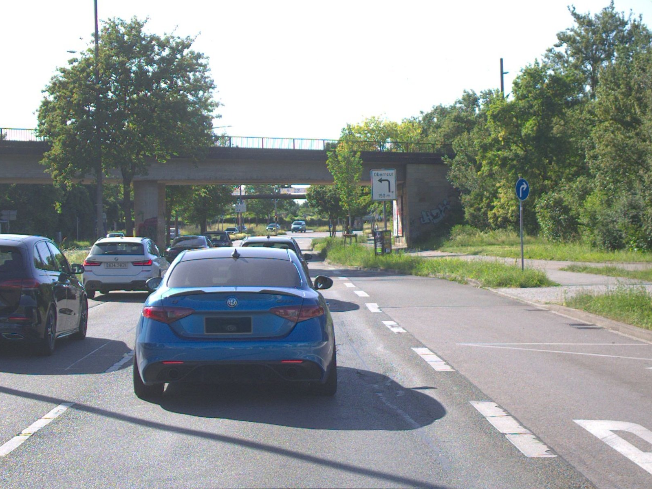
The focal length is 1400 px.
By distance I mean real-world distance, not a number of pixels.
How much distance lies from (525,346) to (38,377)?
7451mm

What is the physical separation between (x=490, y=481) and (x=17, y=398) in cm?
598

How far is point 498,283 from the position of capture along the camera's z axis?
126 feet

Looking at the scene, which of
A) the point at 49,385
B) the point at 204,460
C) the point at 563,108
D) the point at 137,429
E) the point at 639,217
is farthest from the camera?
the point at 563,108

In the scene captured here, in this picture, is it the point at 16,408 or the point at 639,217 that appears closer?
the point at 16,408

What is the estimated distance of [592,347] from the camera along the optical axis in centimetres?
1962

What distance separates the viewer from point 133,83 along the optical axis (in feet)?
198

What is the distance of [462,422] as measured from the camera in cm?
1171

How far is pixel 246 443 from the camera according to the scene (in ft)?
34.2

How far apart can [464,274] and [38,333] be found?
95.7 feet

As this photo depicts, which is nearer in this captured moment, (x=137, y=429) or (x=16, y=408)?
(x=137, y=429)

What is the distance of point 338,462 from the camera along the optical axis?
9.63 metres

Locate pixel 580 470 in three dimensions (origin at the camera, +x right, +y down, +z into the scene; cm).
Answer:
(172, 151, 945)

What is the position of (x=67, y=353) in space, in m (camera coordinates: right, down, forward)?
(-3.43, 1.44, 18.49)

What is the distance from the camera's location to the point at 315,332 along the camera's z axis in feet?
39.1

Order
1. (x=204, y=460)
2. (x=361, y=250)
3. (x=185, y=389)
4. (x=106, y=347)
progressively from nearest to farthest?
(x=204, y=460) < (x=185, y=389) < (x=106, y=347) < (x=361, y=250)

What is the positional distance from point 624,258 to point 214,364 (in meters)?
37.7

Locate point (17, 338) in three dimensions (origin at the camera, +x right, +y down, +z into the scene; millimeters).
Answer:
(-3578, 1081, 16145)

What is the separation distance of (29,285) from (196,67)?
46708 mm

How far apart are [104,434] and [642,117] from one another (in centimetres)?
4245

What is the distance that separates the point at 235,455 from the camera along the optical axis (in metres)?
10.00

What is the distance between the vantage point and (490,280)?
39.7m
